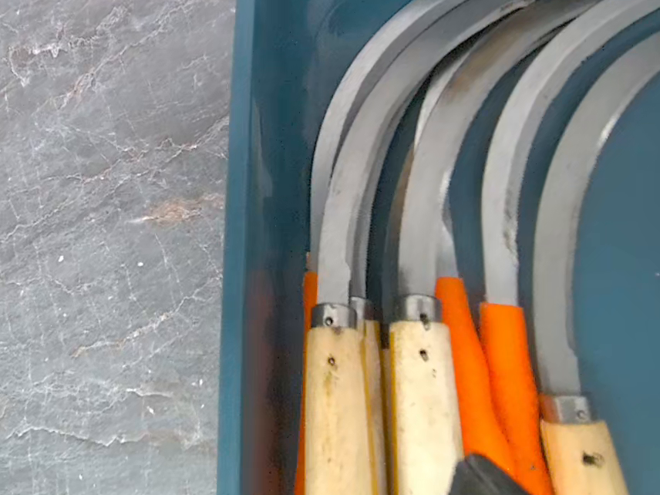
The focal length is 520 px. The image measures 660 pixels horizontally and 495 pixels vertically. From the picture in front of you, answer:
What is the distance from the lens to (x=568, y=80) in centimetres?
24.5

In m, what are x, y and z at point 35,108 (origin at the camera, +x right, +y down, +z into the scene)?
(-0.171, -0.075, 0.267)

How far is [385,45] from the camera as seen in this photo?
0.249m

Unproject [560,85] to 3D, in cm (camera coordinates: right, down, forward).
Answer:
(9.3, -6.5, 24.2)

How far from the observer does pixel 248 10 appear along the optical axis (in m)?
0.186

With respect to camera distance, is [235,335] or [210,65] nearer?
[235,335]

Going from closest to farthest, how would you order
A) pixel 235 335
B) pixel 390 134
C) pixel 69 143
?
pixel 235 335 → pixel 390 134 → pixel 69 143

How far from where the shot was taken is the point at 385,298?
0.727ft

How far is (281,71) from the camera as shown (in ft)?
0.705

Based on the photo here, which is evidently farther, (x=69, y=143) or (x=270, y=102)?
(x=69, y=143)

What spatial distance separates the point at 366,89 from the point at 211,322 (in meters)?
0.127

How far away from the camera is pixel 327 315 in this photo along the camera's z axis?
7.75 inches

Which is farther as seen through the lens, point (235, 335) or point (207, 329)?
point (207, 329)

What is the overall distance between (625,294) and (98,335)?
0.228m

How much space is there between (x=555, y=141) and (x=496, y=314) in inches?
2.97

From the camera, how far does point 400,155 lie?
23.7 centimetres

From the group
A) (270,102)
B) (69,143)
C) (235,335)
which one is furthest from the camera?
(69,143)

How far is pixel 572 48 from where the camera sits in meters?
0.241

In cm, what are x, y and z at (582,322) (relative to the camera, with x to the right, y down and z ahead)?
(9.3, 2.5, 23.5)

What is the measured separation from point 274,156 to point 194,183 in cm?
6.8

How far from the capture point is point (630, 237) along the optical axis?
0.782 ft

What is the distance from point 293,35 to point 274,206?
80 millimetres

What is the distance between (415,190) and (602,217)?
0.075 m
